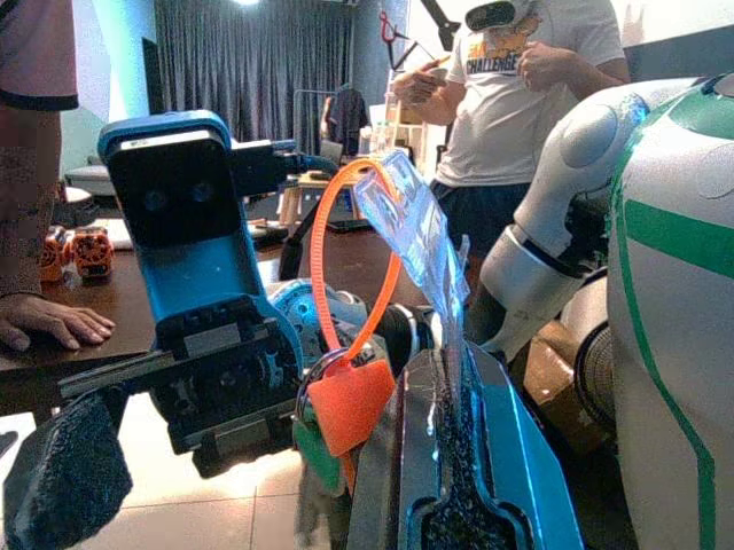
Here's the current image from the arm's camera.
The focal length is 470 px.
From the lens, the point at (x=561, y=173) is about 11.4 inches away.
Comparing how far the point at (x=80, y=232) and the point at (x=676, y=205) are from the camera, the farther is the point at (x=80, y=232).
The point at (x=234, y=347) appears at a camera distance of 6.6 inches.
